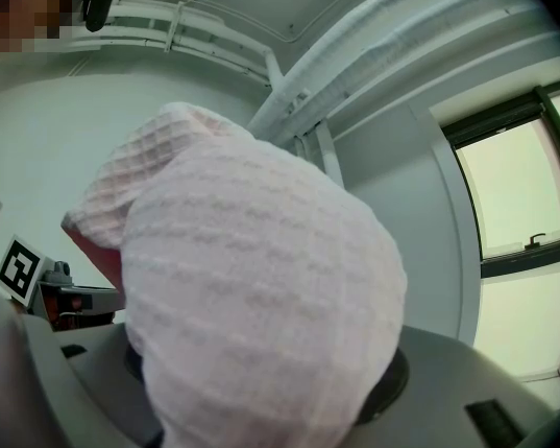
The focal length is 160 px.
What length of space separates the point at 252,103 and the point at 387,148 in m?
1.340

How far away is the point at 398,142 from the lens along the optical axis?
0.783 metres

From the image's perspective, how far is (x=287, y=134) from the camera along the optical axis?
1.057 metres

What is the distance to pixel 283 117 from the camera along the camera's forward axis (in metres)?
1.005

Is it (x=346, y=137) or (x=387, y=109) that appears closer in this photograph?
(x=387, y=109)

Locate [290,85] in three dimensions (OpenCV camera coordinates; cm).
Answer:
(7.4, -74.0, 69.0)

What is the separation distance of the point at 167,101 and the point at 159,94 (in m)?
0.111

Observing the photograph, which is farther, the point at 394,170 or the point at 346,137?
the point at 346,137

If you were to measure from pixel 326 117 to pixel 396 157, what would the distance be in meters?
0.553

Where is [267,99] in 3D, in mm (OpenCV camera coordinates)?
(-60, -769, 830)

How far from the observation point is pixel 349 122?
103.1 centimetres

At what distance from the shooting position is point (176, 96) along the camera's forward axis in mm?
907

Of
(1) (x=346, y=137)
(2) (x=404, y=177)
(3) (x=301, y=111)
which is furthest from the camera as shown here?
(1) (x=346, y=137)

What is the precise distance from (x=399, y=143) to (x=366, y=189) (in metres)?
0.352

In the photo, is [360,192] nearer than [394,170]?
No

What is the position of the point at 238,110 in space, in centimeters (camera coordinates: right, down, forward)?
(-36.6, -107.2, 126.1)

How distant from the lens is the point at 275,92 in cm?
76.3

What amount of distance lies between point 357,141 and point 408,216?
0.607 metres

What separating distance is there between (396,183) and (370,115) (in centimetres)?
51.0

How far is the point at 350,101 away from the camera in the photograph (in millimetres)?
911

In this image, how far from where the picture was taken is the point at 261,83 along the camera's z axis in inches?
47.56

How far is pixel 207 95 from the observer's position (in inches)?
42.66

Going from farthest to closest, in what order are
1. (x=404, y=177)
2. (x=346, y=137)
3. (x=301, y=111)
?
(x=346, y=137) > (x=301, y=111) > (x=404, y=177)
